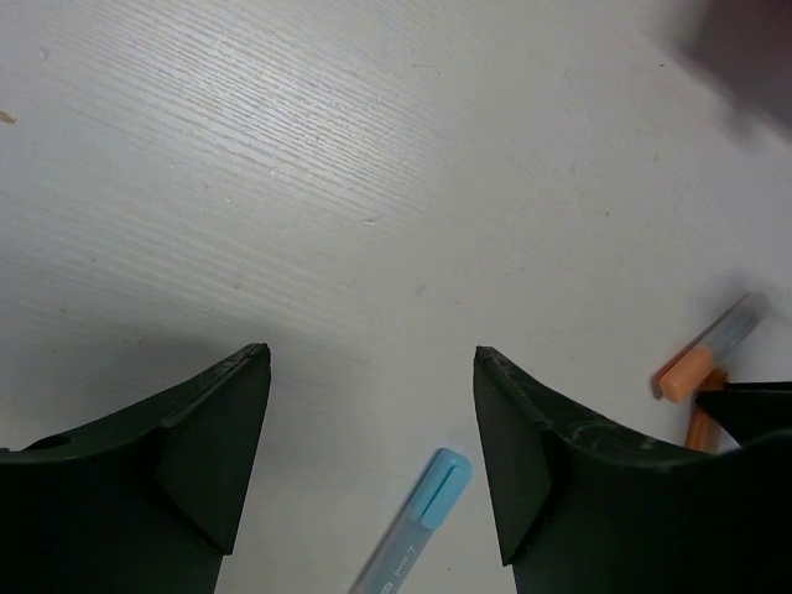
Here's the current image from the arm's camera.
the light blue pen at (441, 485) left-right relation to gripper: Right.
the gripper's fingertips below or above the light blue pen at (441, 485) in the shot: Above.
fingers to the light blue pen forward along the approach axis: 1.6 centimeters.
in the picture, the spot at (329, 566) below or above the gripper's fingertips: Below.
